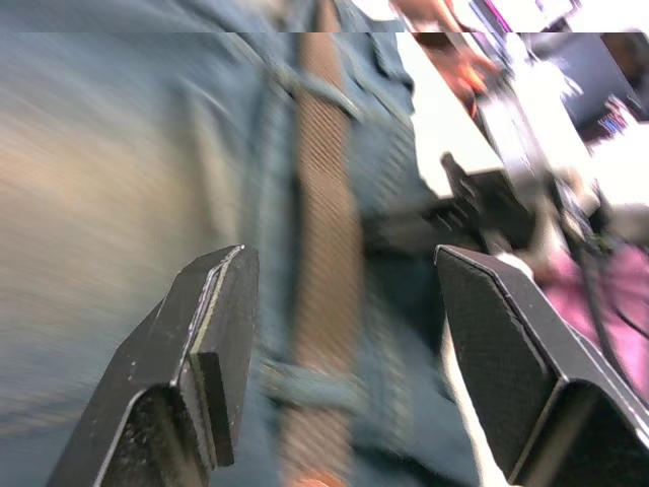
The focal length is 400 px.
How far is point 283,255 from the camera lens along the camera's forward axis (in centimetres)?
20.1

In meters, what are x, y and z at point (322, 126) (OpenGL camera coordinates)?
(-0.001, 0.080, -0.276)

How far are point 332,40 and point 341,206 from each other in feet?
0.62

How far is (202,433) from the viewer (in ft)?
0.21

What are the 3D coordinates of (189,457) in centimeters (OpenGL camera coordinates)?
(-2.1, -3.4, -6.2)

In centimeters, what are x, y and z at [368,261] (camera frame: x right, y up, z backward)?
(2.6, -1.1, -23.4)

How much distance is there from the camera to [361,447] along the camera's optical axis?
17.7cm

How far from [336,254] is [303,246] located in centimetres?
2.0

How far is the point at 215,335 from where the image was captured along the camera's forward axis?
0.203 feet

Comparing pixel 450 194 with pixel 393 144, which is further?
pixel 393 144

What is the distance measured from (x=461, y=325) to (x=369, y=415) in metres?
0.12

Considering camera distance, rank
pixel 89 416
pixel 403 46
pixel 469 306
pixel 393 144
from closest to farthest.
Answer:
pixel 89 416 → pixel 469 306 → pixel 393 144 → pixel 403 46

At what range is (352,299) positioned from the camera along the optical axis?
0.21 meters

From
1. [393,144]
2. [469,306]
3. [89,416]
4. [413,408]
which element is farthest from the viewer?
[393,144]

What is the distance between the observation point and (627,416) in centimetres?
5.1

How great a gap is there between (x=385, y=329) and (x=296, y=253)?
0.218ft

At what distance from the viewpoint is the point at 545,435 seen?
0.06 metres

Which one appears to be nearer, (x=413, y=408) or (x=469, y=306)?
(x=469, y=306)

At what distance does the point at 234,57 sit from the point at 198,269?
23.0 centimetres

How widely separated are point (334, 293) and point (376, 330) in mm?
35

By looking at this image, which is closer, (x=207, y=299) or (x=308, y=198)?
(x=207, y=299)

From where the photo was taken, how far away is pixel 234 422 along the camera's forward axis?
0.07 meters

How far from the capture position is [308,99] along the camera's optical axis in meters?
0.28
